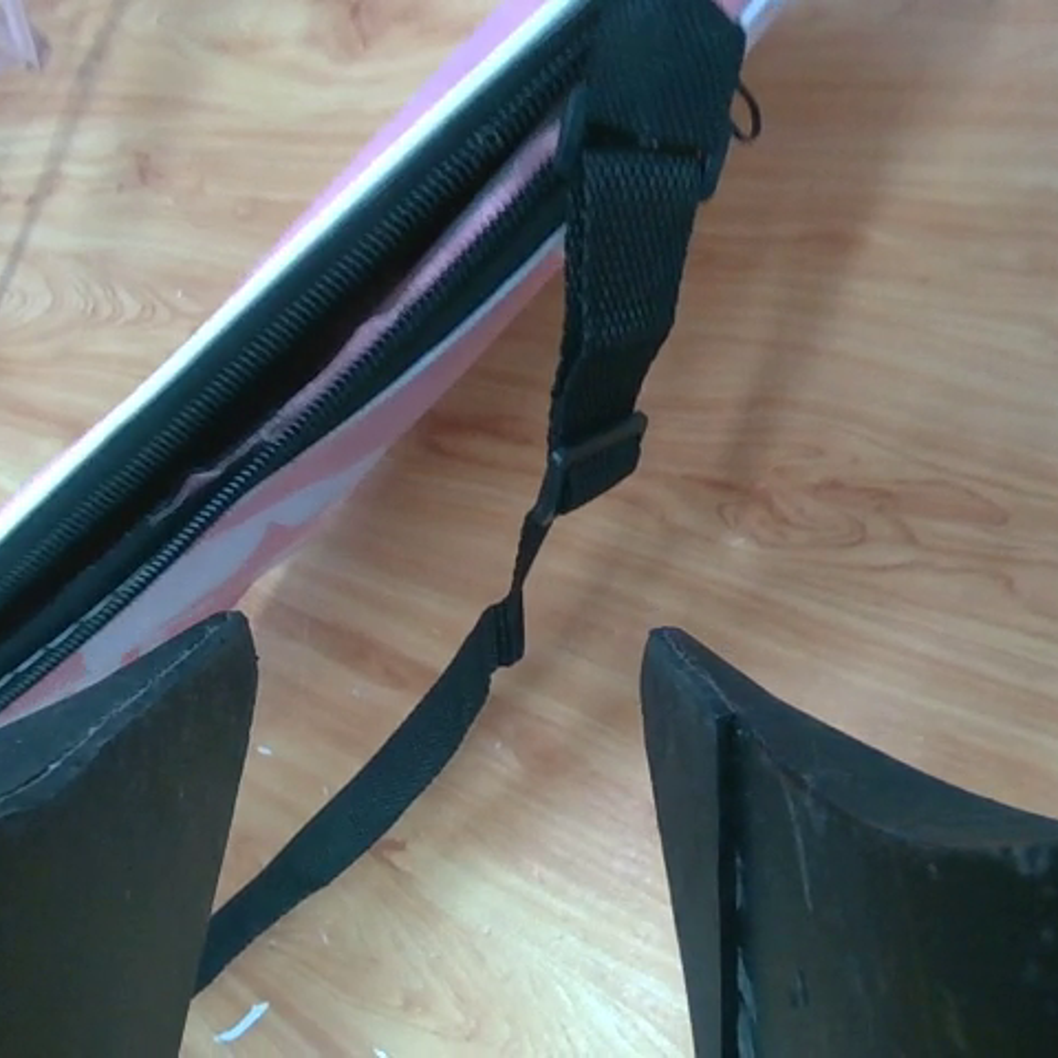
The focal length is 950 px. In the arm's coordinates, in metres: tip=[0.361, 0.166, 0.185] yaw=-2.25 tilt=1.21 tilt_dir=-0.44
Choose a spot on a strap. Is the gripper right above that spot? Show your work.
Strap: pixel (644, 142)
Spot straight below the gripper: (765, 707)
Offset right in the image ≈ 0.041 m (as if seen from straight overhead; perspective puts the point's pixel left of the landing spot)
Offset up in the image ≈ 0.070 m
Image right, in the arm's axes = (cos(yaw), sin(yaw)) = (cos(-2.25), sin(-2.25)) = (-0.628, -0.778)
Image up, in the arm's axes = (-sin(yaw), cos(yaw)) = (0.778, -0.628)
Move = offset right × image right + offset up × image up = 0.041 × (-0.628, -0.778) + 0.070 × (0.778, -0.628) = (0.029, -0.076) m
Goal = tip + move = (0.361, 0.166) + (0.029, -0.076) = (0.390, 0.090) m
Distance to move = √(0.029² + (-0.076)²) = 0.081 m
Lined up (within 0.02 m)? 0.081 ≥ 0.02, so no
